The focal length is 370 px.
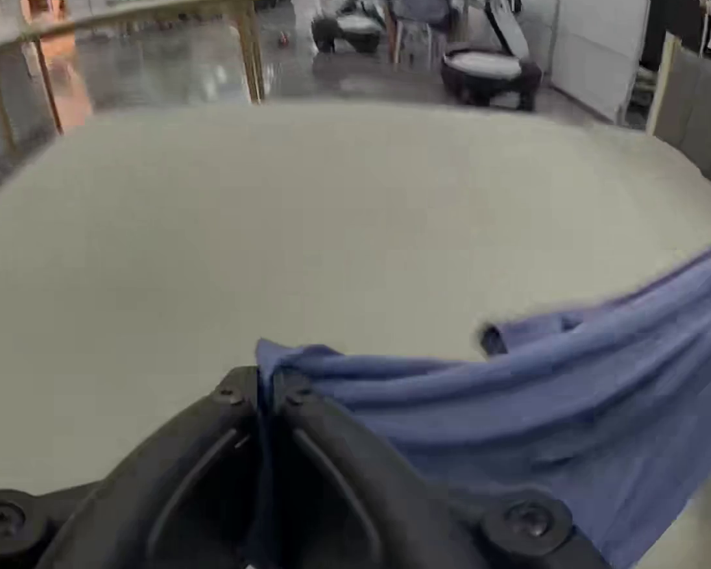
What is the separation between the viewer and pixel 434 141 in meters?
0.77

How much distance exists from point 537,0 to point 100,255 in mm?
3954

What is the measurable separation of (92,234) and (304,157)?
41.7cm

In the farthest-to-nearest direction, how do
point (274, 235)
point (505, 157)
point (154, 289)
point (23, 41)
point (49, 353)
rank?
point (23, 41) > point (505, 157) > point (274, 235) > point (154, 289) > point (49, 353)

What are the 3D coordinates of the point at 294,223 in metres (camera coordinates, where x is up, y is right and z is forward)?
(0.090, -0.089, 0.535)

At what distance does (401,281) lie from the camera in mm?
470

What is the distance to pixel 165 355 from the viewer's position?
35.8 cm

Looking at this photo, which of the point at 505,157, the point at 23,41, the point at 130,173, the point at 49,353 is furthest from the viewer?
the point at 23,41

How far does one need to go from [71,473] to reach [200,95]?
2.72m

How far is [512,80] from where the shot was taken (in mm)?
2096

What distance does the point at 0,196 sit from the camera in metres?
0.51

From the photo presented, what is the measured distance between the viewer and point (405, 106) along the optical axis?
93.6 centimetres

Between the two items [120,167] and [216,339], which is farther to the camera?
[120,167]

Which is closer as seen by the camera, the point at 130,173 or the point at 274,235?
the point at 274,235

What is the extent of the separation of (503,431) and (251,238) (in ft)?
1.37

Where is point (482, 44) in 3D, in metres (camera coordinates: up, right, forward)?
(1.652, 1.032, 2.242)

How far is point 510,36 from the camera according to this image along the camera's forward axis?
6.649ft

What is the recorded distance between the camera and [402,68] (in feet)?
9.51

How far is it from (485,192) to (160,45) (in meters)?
5.36

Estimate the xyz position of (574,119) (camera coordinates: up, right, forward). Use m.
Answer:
(1.102, 1.728, 2.343)

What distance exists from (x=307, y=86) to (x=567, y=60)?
2305 mm

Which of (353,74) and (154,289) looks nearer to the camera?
(154,289)

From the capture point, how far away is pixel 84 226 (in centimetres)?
48.3
